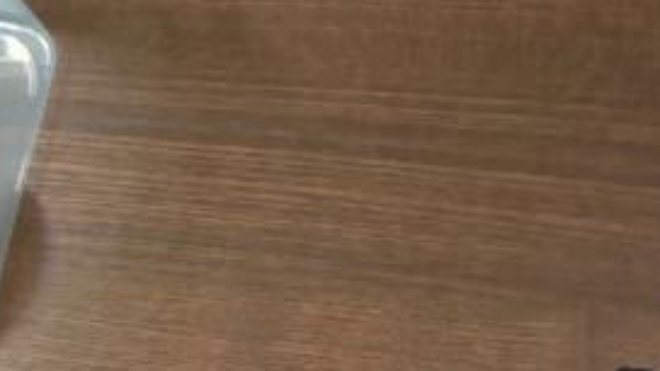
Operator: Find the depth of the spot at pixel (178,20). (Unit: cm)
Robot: Approximately 30cm
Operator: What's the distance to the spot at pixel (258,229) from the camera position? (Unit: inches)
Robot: Approximately 11in
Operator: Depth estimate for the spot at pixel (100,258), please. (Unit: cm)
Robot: Approximately 28cm
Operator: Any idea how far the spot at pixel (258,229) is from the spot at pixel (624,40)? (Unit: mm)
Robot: Approximately 148mm
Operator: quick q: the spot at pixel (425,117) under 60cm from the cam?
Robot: Yes
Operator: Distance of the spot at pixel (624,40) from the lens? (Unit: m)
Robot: Approximately 0.30m
